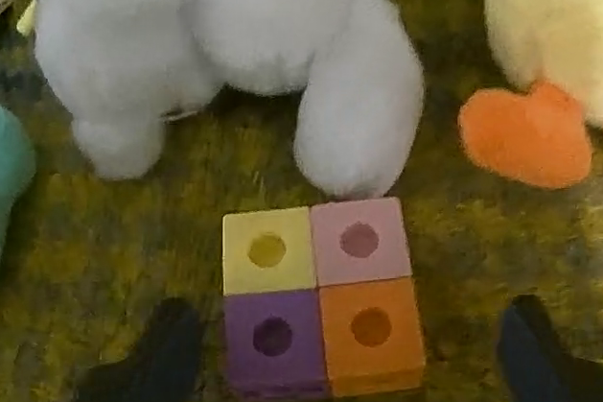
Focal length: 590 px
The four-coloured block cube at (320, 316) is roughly 1.5 in across.
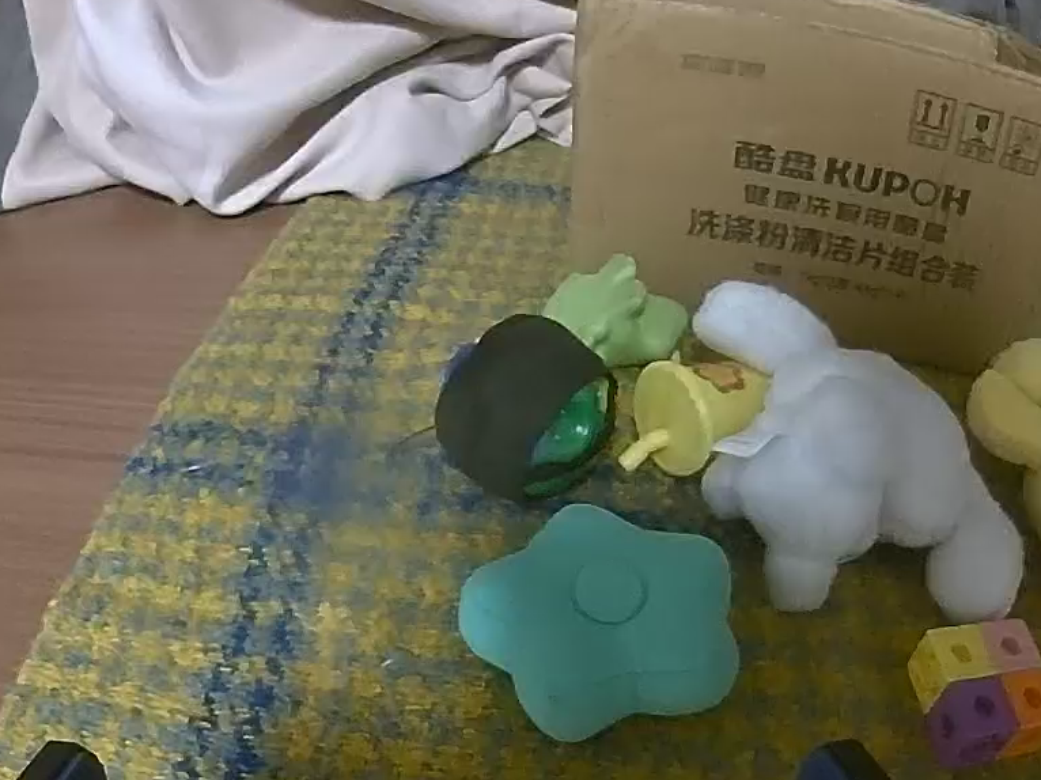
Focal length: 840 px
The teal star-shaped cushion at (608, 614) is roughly 3.1 in across.
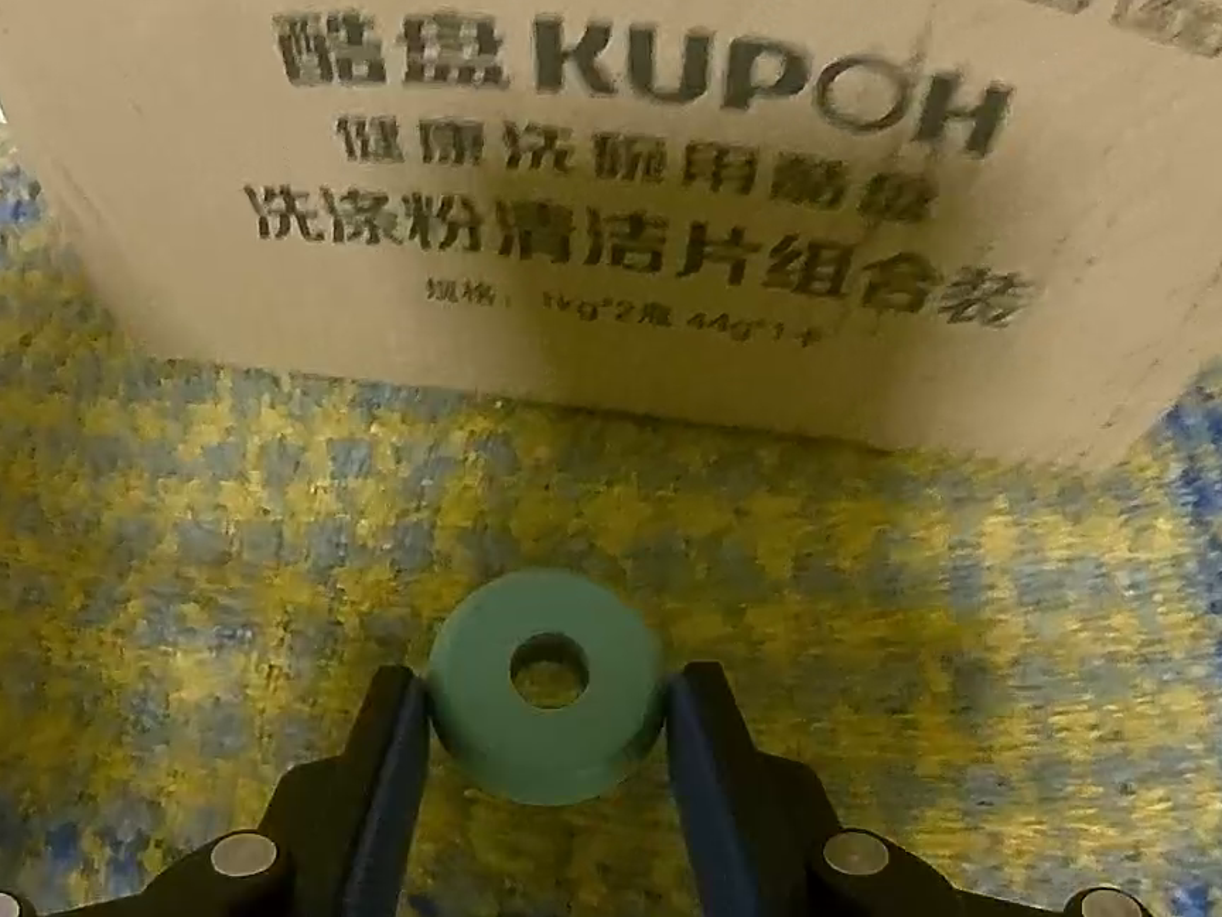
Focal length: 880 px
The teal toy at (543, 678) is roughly 1.3 in across.
